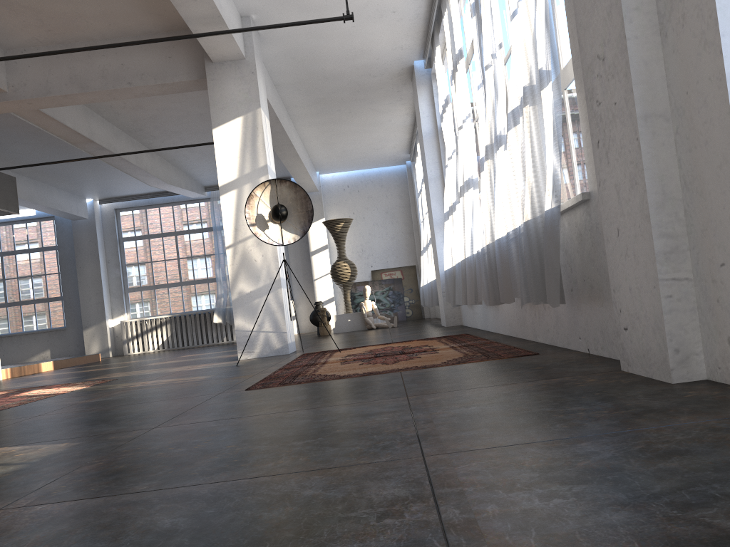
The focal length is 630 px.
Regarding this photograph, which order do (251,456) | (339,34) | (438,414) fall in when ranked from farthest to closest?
(339,34)
(438,414)
(251,456)

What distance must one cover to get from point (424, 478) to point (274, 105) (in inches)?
345

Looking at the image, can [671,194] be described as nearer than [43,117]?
Yes

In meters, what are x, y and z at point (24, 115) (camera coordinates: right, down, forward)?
(-4.86, -2.27, 8.35)

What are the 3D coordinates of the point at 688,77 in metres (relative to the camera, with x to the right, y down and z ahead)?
(1.01, -0.72, 2.15)

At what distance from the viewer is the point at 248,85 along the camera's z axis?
7340mm

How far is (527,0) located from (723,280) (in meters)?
2.37

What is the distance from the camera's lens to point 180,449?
7.05 feet

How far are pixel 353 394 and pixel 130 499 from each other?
5.01 feet

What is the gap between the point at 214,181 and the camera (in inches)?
607

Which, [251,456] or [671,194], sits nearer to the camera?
[251,456]

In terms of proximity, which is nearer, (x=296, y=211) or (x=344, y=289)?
(x=296, y=211)

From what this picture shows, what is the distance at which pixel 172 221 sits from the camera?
1616 cm

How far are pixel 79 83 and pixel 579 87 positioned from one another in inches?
255

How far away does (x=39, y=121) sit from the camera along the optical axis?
862 centimetres

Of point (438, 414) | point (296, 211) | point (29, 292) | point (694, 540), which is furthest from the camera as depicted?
point (29, 292)

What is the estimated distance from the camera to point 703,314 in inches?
88.0

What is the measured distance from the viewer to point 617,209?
258 centimetres

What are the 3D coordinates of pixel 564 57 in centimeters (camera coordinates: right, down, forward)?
(102, -136, 374)

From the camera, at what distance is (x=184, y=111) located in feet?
33.8

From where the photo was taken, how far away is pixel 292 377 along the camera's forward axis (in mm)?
4211

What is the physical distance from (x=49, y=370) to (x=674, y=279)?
11.6 m

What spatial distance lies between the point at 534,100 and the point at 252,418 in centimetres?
240
